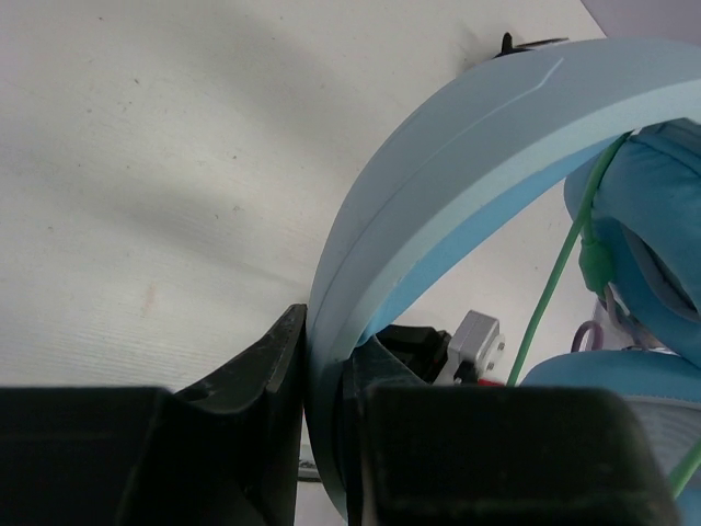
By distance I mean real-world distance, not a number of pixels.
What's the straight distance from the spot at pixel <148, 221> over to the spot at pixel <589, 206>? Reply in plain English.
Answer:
The spot at pixel <148, 221> and the spot at pixel <589, 206> are 12.5 inches apart.
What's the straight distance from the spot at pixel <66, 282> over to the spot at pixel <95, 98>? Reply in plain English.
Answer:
The spot at pixel <66, 282> and the spot at pixel <95, 98> are 5.6 inches apart.
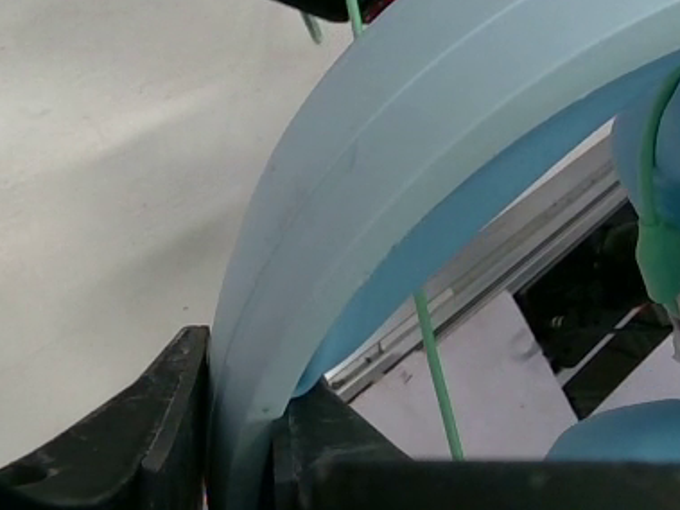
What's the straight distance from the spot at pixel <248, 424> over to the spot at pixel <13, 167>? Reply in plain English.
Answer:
The spot at pixel <248, 424> and the spot at pixel <13, 167> are 13.3 inches apart.
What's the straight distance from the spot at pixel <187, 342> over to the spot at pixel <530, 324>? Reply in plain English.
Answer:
The spot at pixel <187, 342> and the spot at pixel <530, 324> are 17.2 inches apart.
